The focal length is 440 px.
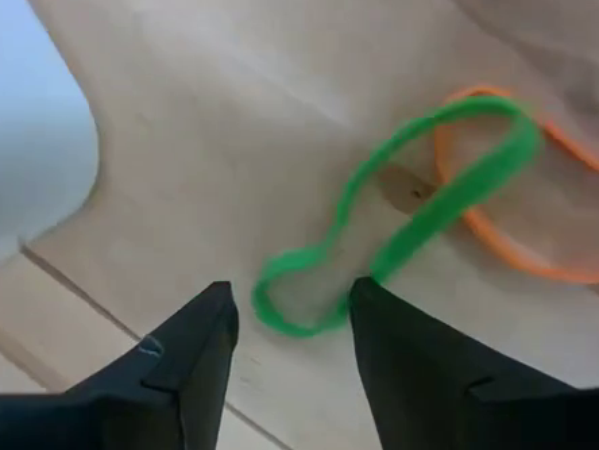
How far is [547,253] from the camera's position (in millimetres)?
98

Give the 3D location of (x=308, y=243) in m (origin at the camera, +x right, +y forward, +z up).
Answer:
(0.002, 0.109, -0.005)

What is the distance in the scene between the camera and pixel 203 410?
69 millimetres

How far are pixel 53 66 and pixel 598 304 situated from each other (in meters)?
0.139

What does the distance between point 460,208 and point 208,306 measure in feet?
0.189

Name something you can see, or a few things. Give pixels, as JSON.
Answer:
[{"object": "green band", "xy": [412, 204]}, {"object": "orange band", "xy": [557, 204]}]

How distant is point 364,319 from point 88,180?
81mm

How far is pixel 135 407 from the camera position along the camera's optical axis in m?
0.040

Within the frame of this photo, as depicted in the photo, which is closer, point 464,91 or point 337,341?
point 464,91

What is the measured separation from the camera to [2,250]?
12.8 cm

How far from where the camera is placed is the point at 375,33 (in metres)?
0.093

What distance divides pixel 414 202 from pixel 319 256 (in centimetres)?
2.6

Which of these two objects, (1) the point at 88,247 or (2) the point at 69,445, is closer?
(2) the point at 69,445

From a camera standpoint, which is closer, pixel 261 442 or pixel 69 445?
pixel 69 445

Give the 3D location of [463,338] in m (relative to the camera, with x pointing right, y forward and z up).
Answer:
(0.028, 0.078, -0.019)

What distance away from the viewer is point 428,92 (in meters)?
0.094

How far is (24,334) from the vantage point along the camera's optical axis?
5.39 inches

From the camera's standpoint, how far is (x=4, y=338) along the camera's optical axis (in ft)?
0.457
